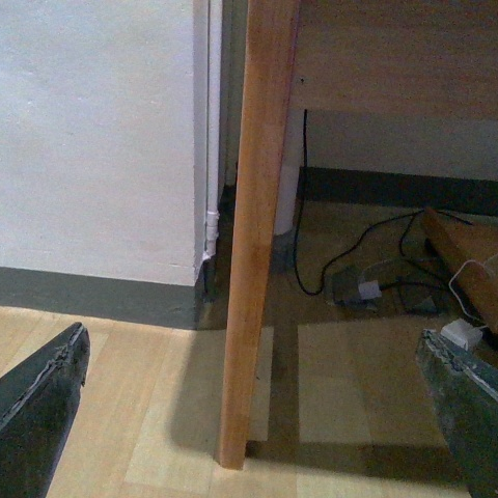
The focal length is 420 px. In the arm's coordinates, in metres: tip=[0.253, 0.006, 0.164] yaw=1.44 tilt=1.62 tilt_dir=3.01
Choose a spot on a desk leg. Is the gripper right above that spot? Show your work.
Desk leg: at (257, 229)
Where the gripper would land: below the picture
Error right in the picture ≈ 0.034 m
Error up in the picture ≈ 0.275 m
Picture right, in the arm's axes = (cos(yaw), sin(yaw)) = (cos(1.44), sin(1.44)) = (0.130, 0.991)
Picture up, in the arm's axes = (-sin(yaw), cos(yaw)) = (-0.991, 0.130)
Move = error right × picture right + error up × picture up = 0.034 × (0.130, 0.991) + 0.275 × (-0.991, 0.130) = (-0.268, 0.069) m
Target = tip + move = (0.253, 0.006) + (-0.268, 0.069) = (-0.015, 0.075) m
Distance to move = √((-0.268)² + 0.069²) = 0.277 m
Lined up (within 0.02 m)? 0.277 ≥ 0.02, so no
